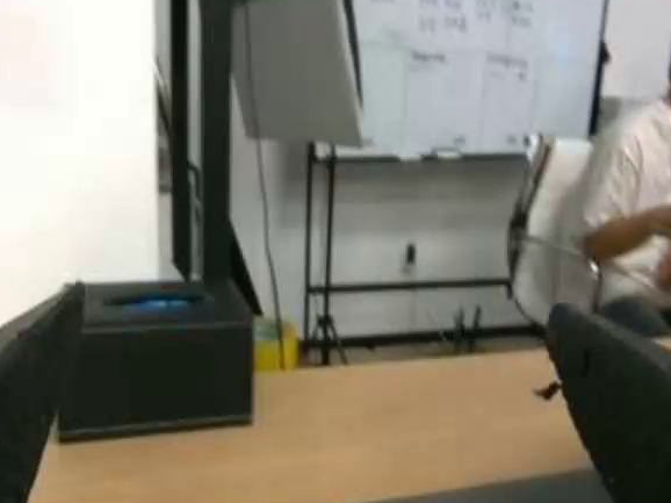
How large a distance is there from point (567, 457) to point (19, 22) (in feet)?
2.222

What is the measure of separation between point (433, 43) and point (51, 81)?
2.618m

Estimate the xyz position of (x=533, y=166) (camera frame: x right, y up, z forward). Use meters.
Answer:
(0.762, 0.242, 2.328)

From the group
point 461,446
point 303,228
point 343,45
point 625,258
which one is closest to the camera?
point 461,446

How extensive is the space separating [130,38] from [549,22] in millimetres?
3017

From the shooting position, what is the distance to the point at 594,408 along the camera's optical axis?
108mm

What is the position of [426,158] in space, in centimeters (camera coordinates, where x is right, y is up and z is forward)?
(47.1, 36.3, 310.9)

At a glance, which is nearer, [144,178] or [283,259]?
[144,178]

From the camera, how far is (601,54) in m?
3.410

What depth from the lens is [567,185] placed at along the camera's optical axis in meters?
2.286

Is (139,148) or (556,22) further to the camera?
(556,22)

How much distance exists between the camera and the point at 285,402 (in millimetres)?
656

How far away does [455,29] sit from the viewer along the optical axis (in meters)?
3.049

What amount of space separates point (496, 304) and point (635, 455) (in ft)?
11.686

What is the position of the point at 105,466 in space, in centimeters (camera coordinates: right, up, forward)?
(-22.5, -15.7, 51.9)

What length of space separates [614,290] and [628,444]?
2146 mm

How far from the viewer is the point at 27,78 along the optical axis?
60.8 cm

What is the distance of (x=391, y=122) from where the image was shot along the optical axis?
2989 millimetres

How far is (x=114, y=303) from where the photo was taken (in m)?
0.610

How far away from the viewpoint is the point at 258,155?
284.1 cm

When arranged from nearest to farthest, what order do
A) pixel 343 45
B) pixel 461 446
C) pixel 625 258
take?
1. pixel 461 446
2. pixel 343 45
3. pixel 625 258

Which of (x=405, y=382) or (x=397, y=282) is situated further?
(x=397, y=282)

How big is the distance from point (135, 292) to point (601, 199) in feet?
5.950
